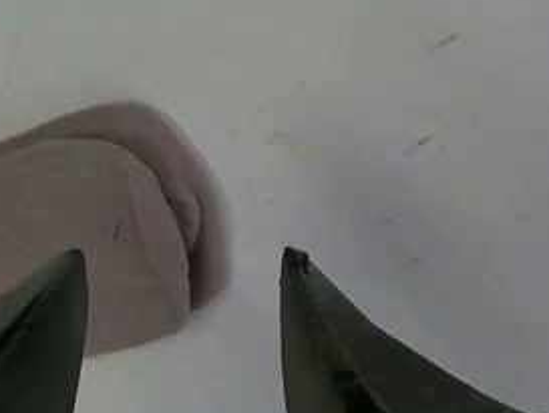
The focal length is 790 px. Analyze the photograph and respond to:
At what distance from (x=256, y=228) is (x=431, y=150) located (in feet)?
0.222

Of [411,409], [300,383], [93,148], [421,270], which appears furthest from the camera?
[421,270]

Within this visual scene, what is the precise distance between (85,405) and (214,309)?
6.2 cm

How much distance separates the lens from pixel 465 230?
29.6 cm

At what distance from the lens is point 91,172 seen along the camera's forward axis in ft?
0.823

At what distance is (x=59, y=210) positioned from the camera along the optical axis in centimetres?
25.9

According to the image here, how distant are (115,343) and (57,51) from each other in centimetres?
10.5

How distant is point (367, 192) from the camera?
0.286 metres

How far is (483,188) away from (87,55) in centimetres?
14.8

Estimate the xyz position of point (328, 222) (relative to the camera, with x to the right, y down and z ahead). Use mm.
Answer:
(19, 6, 287)

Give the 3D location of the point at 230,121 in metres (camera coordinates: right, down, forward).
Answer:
(-0.015, -0.029, 0.272)

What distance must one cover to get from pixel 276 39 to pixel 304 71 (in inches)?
0.58

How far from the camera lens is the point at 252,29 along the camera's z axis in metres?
0.263

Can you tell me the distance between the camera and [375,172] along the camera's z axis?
284mm

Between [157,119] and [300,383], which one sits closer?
[300,383]

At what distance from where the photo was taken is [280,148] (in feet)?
0.908

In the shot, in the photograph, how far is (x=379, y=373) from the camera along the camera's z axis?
0.092 meters

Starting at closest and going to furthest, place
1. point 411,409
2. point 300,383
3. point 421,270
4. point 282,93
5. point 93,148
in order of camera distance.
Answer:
1. point 411,409
2. point 300,383
3. point 93,148
4. point 282,93
5. point 421,270

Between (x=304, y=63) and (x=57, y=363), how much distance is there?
0.554 feet

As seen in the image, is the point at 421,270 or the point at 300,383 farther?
the point at 421,270

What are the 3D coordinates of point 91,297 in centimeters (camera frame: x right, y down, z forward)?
(-6.4, 3.1, 27.3)

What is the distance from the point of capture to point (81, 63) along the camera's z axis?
259 millimetres

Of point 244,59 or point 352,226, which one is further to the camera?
point 352,226
